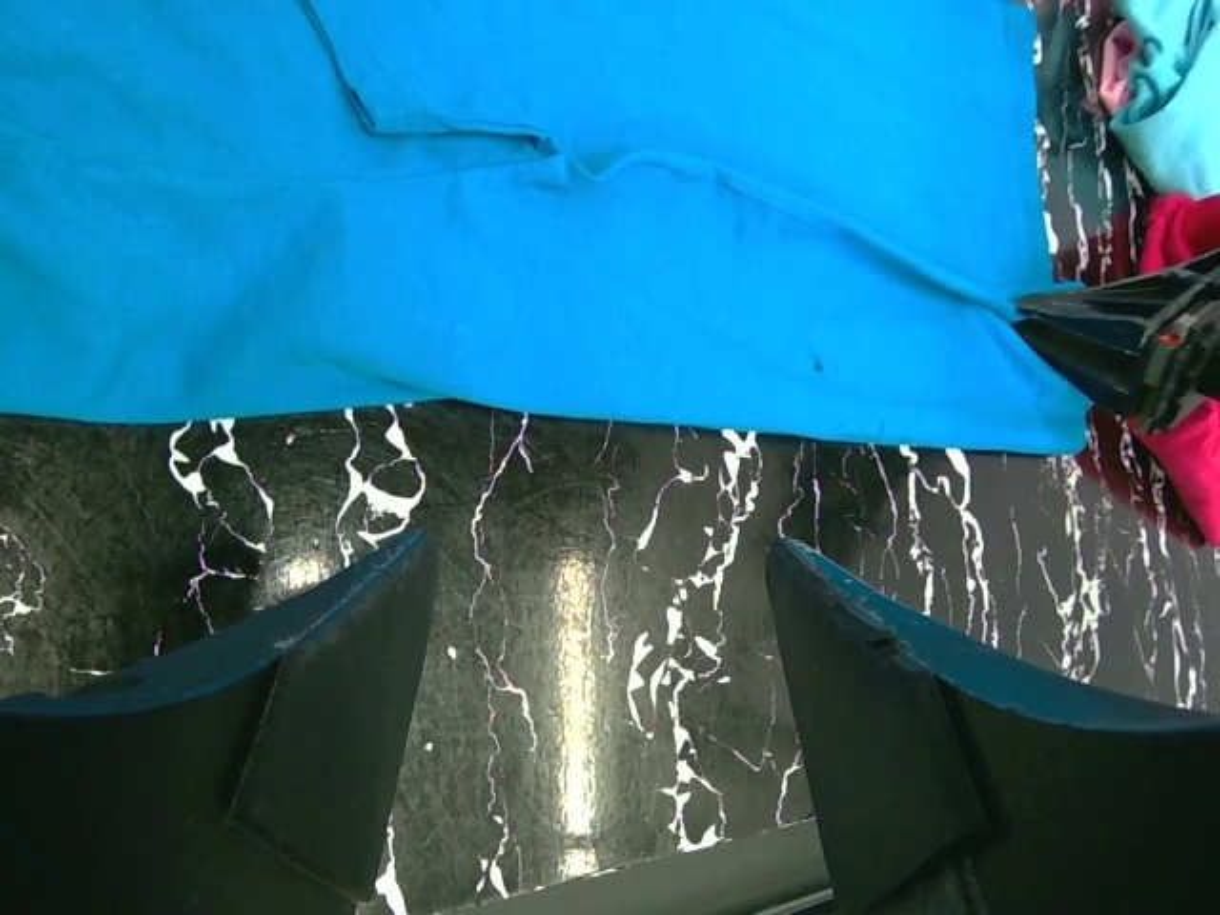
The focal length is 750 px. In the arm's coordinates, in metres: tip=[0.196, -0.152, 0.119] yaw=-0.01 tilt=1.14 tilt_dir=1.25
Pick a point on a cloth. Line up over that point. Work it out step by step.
Cloth: pixel (645, 210)
Spot straight below the gripper: (417, 572)
Gap right in the image ≈ 0.086 m
Gap up in the image ≈ 0.152 m
Image right, in the arm's axes = (cos(yaw), sin(yaw)) = (cos(-0.01), sin(-0.01)) = (1.000, -0.010)
Image up, in the arm's axes = (-sin(yaw), cos(yaw)) = (0.010, 1.000)
Move = gap right × image right + gap up × image up = 0.086 × (1.000, -0.010) + 0.152 × (0.010, 1.000) = (0.088, 0.151) m
Goal = tip + move = (0.196, -0.152) + (0.088, 0.151) = (0.284, -0.001) m
Distance to move = √(0.088² + 0.151²) = 0.175 m
Lined up to begin with (within 0.02 m)? 0.175 ≥ 0.02, so no
